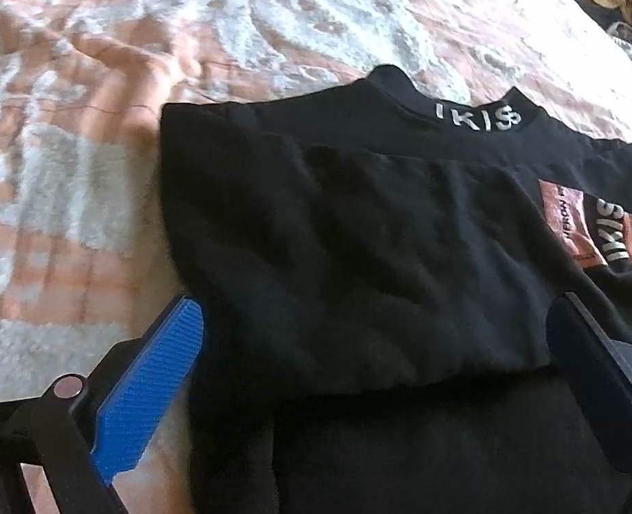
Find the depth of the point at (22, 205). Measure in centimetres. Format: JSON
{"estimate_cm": 18.5}
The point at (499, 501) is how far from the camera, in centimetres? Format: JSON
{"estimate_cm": 14.1}
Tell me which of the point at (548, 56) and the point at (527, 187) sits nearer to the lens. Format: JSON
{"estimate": "point at (527, 187)"}
